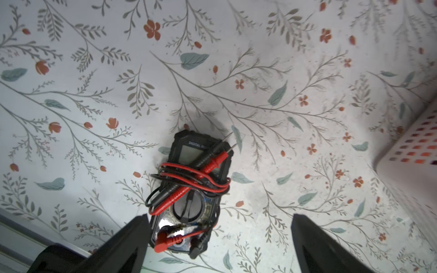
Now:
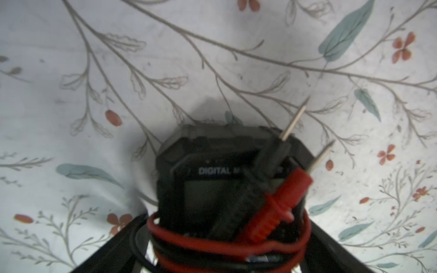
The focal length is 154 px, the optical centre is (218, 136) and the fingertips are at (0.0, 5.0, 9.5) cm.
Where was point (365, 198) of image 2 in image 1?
[308, 175]
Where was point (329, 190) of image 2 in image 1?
[285, 168]
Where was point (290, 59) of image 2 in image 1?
[256, 105]
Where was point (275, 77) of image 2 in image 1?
[251, 111]
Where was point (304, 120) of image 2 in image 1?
[266, 130]
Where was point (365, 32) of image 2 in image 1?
[286, 95]
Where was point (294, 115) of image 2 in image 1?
[261, 128]
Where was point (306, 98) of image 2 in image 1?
[266, 120]
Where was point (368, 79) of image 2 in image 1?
[292, 112]
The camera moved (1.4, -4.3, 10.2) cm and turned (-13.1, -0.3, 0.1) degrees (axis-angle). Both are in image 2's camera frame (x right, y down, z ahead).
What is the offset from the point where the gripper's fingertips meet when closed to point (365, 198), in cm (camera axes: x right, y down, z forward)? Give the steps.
In image 1: (308, 175)
Lens distortion: small
Corrected for the turn = (308, 175) rotated by (13.1, 0.3, -0.1) degrees = (306, 139)
Disparity in x = 306 - 365 = -59 px
Pixels from centre = 306 - 218 = 88 px
Depth = (focal length * move right - pixels from centre * move ahead) / disparity = (154 * 1.4 - 88 * 10.2) / (-59) = (215.6 - 897.6) / (-59) = -682 / (-59) = 11.6 cm
Right of the camera: about 11.2 cm
Down from the camera: about 4.4 cm
Offset = (right, down, depth) - fingertips = (11.2, 4.4, 11.6) - (0.0, 5.0, 9.5) = (11.2, -0.6, 2.1) cm
Between the fingers? no
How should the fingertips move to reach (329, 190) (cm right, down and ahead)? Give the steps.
In image 1: (285, 168)
Lens distortion: small
Corrected for the turn = (285, 168) rotated by (13.1, 0.3, -0.1) degrees = (285, 132)
Disparity in y = 132 - 190 = -58 px
Pixels from centre = 132 - 136 = -4 px
Depth = (focal length * move down - pixels from centre * move ahead) / disparity = (154 * (-4.3) - (-4) * 10.2) / (-58) = (-662.2 - (-40.8)) / (-58) = -621.4 / (-58) = 10.7 cm
Right of the camera: about 7.8 cm
Down from the camera: about 3.6 cm
Offset = (right, down, depth) - fingertips = (7.8, 3.6, 10.7) - (0.0, 5.0, 9.5) = (7.8, -1.4, 1.2) cm
Between the fingers? no
